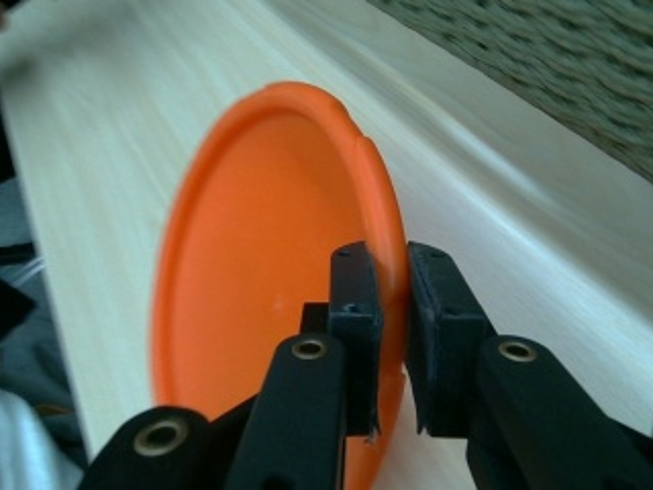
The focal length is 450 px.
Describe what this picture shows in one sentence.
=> A black two-fingered gripper grasps the rim of an orange plate above a light wooden surface, with a greenish woven texture in the upper right corner.
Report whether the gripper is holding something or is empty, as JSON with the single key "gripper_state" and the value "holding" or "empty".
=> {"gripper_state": "holding"}
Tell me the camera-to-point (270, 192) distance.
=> 187 millimetres
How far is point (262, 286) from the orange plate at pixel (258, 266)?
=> 9 millimetres
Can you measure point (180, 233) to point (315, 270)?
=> 81 millimetres
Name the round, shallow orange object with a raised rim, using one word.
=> Plate
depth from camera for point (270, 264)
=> 180 millimetres
